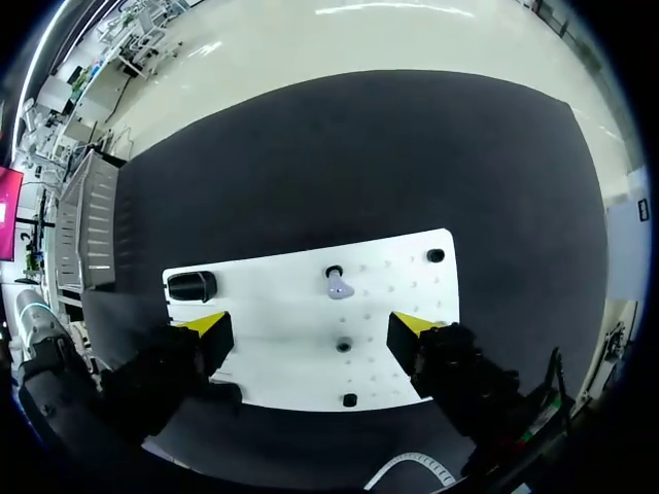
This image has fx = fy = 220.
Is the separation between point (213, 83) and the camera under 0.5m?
yes
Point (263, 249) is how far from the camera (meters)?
Roughly 0.189m.
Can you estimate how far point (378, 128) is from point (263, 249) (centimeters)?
Approximately 15.4cm.
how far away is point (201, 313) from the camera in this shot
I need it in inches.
Close to 7.6in.
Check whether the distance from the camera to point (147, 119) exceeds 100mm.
yes
